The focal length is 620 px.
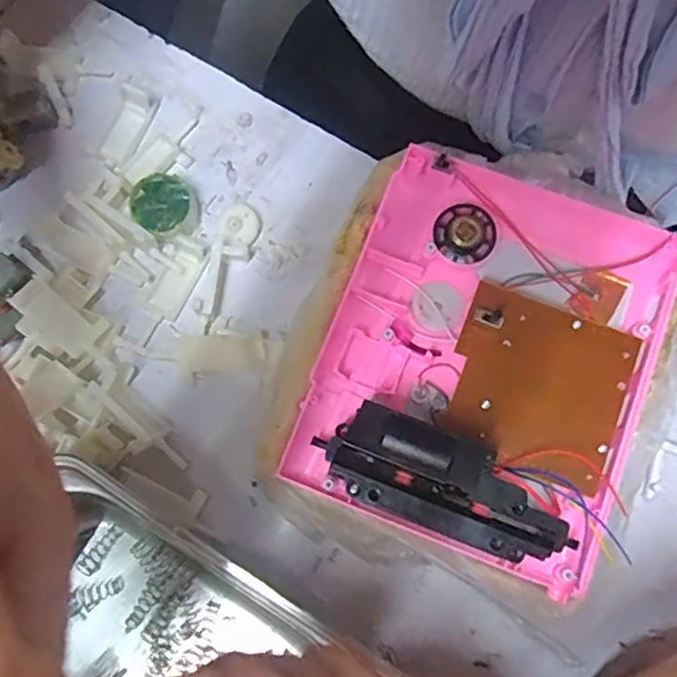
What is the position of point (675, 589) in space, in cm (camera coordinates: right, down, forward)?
(15.3, 11.4, 28.5)

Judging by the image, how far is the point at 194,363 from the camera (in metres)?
0.309

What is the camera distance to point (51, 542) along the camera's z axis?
0.455ft

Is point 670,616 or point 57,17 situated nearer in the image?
point 670,616

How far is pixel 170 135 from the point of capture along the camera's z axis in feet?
1.117

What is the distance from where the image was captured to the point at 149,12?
40.96 inches

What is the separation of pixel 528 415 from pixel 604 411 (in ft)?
0.105

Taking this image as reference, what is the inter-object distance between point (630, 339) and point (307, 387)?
0.141m

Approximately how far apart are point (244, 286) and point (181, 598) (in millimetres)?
154

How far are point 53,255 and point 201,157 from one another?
0.094 meters

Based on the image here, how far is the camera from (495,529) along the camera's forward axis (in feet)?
0.791

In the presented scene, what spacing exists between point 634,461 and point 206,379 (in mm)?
198

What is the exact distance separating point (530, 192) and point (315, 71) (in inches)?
7.64

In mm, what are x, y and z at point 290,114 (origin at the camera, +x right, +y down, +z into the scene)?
(-27, -123, 346)

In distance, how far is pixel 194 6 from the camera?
80.8 cm

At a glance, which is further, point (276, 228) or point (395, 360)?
point (276, 228)

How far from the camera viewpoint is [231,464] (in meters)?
0.297

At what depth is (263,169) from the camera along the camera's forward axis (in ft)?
1.108

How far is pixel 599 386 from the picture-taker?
0.269 metres

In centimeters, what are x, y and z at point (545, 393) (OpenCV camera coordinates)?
(8.8, 2.4, 26.8)
